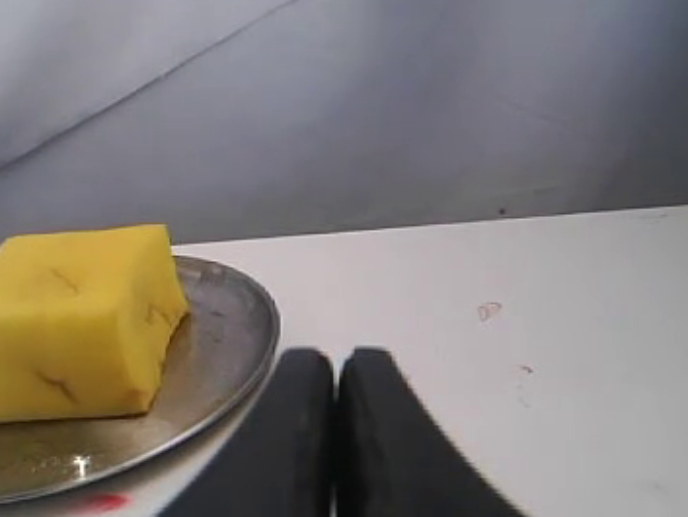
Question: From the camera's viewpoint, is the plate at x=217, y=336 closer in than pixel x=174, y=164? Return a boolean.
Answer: true

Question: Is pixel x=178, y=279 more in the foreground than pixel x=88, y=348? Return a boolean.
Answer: false

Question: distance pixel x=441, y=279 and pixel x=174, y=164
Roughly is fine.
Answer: 415 millimetres

